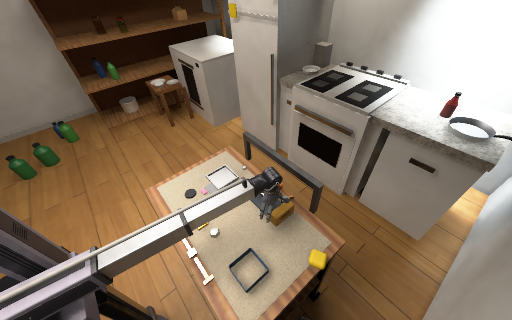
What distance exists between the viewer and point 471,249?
61.99 inches

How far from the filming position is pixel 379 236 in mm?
1917

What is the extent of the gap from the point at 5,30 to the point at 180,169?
2.962 metres

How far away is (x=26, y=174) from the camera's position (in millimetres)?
2635

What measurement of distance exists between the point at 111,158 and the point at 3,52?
6.661 ft

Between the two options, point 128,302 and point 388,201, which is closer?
point 128,302

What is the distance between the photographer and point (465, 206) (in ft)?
6.873

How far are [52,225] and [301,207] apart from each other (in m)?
2.554

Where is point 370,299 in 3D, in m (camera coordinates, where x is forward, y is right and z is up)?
(1.572, 0.842, -1.026)

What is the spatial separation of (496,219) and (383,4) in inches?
82.79

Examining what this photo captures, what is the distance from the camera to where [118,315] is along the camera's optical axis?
3.626 feet

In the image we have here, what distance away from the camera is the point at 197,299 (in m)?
1.628

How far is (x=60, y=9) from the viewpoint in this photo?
9.490ft

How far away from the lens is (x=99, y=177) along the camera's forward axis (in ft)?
8.677

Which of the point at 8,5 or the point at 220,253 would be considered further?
the point at 8,5

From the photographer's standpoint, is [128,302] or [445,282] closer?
[128,302]

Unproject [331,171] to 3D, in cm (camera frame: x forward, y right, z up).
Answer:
(219.0, 77.3, -11.8)

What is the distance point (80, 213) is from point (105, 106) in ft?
7.561

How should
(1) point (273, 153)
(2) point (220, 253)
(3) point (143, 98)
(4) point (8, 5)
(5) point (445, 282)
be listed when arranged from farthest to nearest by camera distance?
(3) point (143, 98)
(4) point (8, 5)
(5) point (445, 282)
(1) point (273, 153)
(2) point (220, 253)

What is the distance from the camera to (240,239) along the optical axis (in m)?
1.061

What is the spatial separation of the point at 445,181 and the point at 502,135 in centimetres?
39.2

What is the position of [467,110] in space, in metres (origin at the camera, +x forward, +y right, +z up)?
(1.607, 1.591, 0.372)

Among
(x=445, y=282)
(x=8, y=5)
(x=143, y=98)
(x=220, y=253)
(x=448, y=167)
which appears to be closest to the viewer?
(x=220, y=253)
